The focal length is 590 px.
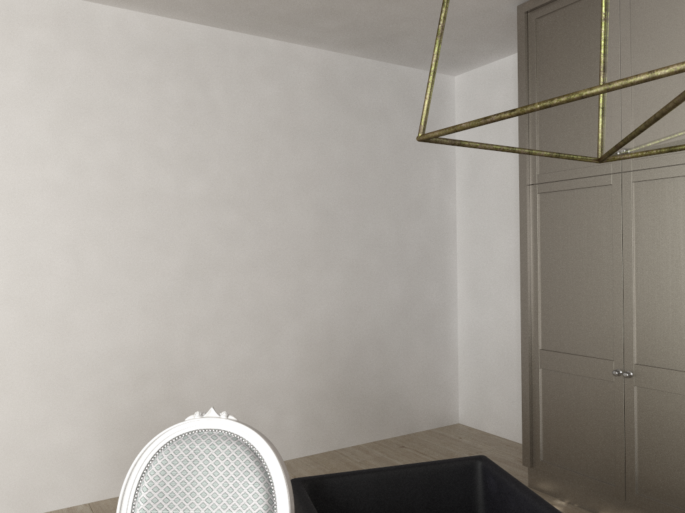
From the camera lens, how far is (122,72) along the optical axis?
2.89m

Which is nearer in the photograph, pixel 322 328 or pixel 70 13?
pixel 70 13

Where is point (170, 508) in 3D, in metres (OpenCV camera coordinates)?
(-0.34, 0.50, 1.18)

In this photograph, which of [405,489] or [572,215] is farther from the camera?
[572,215]

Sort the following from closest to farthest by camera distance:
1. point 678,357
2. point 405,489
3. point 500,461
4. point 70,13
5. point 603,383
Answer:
point 405,489
point 678,357
point 603,383
point 70,13
point 500,461

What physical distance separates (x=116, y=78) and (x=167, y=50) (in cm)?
31

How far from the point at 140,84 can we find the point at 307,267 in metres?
1.31

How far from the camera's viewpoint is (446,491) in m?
1.59

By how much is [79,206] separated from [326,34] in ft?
5.20

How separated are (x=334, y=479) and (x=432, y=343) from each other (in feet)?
8.22

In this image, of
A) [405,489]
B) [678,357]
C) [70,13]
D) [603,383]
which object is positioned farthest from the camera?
[70,13]

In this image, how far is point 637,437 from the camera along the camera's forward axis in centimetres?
244

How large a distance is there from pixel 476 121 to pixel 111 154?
8.72ft

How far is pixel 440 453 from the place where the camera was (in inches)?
136

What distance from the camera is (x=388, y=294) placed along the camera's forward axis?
3.74 meters

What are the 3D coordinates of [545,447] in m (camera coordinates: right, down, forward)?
(0.97, 0.91, 2.83)

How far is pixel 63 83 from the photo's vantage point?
2.75 m

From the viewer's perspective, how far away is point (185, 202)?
3.05 metres

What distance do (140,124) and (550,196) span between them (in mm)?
2017

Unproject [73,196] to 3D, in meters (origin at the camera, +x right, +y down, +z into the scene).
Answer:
(-1.25, -0.28, 2.77)

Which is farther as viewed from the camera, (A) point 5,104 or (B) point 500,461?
(B) point 500,461

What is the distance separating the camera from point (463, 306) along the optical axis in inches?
158

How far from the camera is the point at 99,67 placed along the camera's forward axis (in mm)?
2833
